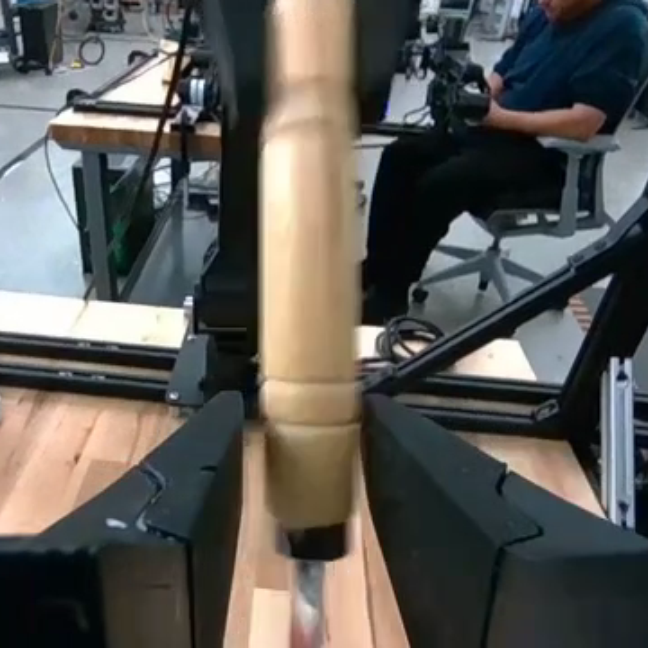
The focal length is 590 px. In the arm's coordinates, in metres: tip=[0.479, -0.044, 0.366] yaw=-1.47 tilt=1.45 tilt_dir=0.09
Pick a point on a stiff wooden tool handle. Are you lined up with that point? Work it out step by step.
Stiff wooden tool handle: pixel (308, 267)
Going straight down, the gripper lands at: (304, 430)
Offset right in the picture ≈ -0.003 m
Offset up in the picture ≈ 0.000 m
Picture right, in the arm's axes = (cos(yaw), sin(yaw)) = (cos(-1.47), sin(-1.47)) = (0.101, -0.995)
Picture up, in the arm's axes = (-sin(yaw), cos(yaw)) = (0.995, 0.101)
Move = offset right × picture right + offset up × picture up = -0.003 × (0.101, -0.995) + 0.000 × (0.995, 0.101) = (0.000, 0.003) m
Target = tip + move = (0.479, -0.044) + (0.000, 0.003) = (0.479, -0.041) m
Length of the move = √(0.000² + 0.003²) = 0.003 m
Lined up (within 0.02 m)? 0.003 < 0.02, so yes
